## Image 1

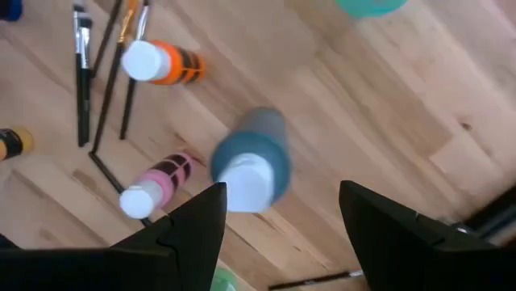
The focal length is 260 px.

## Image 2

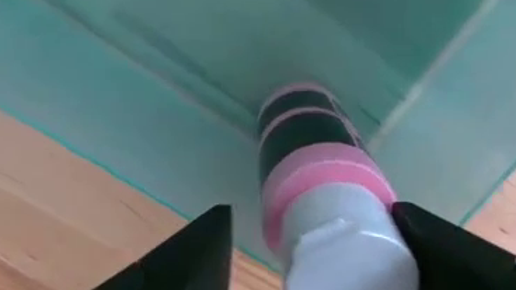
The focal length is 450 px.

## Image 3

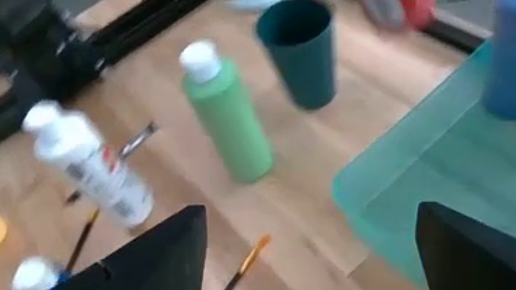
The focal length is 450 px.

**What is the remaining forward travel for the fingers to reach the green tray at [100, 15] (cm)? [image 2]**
around 7.4 centimeters

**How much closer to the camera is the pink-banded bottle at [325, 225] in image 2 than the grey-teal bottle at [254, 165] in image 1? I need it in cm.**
4.5 centimeters

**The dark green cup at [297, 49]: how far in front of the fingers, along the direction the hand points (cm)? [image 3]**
around 34.3 centimeters

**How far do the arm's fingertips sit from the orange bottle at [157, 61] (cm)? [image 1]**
around 13.2 centimeters

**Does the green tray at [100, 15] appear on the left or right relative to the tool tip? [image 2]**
left

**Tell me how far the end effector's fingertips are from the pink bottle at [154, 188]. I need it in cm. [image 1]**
around 14.6 centimeters

